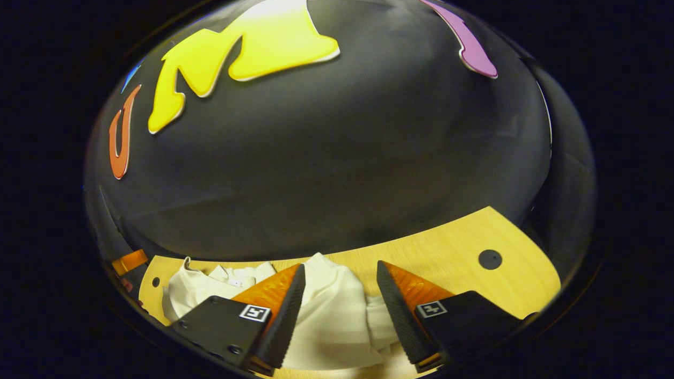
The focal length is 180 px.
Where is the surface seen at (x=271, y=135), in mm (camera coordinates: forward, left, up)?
(213, 89, 84)

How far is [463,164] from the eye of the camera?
264 mm

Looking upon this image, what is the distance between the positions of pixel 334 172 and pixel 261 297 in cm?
20.4

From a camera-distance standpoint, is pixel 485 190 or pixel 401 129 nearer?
pixel 401 129

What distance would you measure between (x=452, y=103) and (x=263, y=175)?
0.336 metres

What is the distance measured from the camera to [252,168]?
23.2cm

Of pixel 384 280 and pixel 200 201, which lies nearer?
pixel 384 280

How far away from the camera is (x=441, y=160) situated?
0.843ft

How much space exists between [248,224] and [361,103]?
28.9 cm

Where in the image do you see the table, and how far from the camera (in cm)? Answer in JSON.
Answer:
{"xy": [468, 238], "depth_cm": 27.1}

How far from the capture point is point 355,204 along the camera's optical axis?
281mm

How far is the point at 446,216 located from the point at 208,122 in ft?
1.624

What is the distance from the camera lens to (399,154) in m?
0.246

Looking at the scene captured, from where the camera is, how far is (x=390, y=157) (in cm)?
24.6

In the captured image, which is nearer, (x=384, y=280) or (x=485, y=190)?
(x=384, y=280)

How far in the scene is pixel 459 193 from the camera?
29.7 centimetres

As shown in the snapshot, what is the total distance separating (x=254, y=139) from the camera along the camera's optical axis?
21.3 cm

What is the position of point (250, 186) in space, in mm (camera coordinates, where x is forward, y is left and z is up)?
(245, 135, 6)
